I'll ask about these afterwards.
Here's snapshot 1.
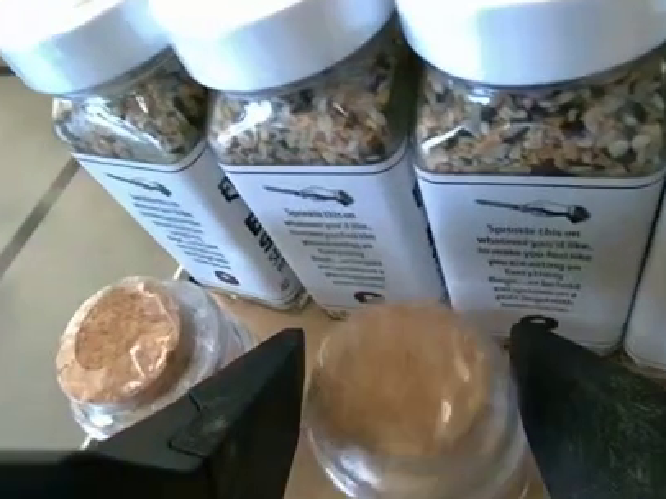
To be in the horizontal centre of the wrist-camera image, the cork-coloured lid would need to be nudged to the right.
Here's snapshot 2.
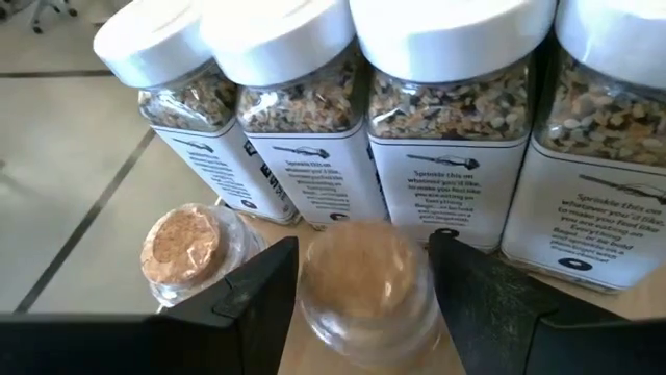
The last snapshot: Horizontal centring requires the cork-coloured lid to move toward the right.
